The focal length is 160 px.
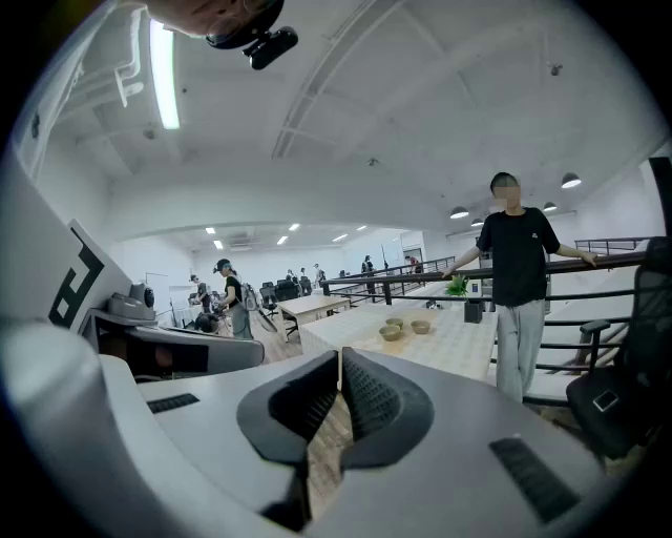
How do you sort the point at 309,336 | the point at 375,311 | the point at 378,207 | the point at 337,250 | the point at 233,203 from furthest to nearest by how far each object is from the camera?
1. the point at 337,250
2. the point at 378,207
3. the point at 233,203
4. the point at 375,311
5. the point at 309,336

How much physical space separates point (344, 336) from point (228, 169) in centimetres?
294.0

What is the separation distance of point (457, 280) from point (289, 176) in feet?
9.474

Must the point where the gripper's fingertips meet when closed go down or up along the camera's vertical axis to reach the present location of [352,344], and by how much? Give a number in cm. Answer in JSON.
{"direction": "down", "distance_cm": 36.3}

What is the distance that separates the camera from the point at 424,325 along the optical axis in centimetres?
79.7

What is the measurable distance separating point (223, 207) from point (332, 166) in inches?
83.58

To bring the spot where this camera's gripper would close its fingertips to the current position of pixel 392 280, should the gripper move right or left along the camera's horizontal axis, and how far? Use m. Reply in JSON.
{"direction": "right", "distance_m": 0.566}

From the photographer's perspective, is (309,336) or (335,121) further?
(335,121)

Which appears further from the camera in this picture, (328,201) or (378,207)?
(378,207)

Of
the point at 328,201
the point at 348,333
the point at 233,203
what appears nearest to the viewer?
the point at 348,333

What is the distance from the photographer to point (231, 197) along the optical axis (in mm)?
2098

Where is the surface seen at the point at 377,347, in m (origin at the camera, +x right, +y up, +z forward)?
(0.189, -0.396, 0.736)

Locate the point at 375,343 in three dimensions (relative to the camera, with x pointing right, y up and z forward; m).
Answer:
(0.189, -0.397, 0.785)

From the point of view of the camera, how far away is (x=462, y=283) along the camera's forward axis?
76.4cm

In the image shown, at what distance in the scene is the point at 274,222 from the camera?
2.515 metres

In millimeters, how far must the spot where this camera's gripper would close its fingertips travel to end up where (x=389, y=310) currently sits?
1291

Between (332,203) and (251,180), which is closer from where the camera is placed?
(251,180)

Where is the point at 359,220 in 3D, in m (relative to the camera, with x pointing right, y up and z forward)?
(0.431, 1.054, 3.349)

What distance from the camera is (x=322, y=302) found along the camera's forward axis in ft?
7.505

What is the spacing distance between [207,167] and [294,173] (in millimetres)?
1486

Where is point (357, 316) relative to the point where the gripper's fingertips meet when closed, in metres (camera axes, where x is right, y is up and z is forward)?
(0.155, -0.353, 1.184)

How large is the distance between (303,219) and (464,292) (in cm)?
264.0

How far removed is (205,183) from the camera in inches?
72.86

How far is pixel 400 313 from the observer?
3.770 feet

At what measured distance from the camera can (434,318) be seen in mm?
910

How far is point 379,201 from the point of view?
346.3cm

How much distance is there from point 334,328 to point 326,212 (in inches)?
94.76
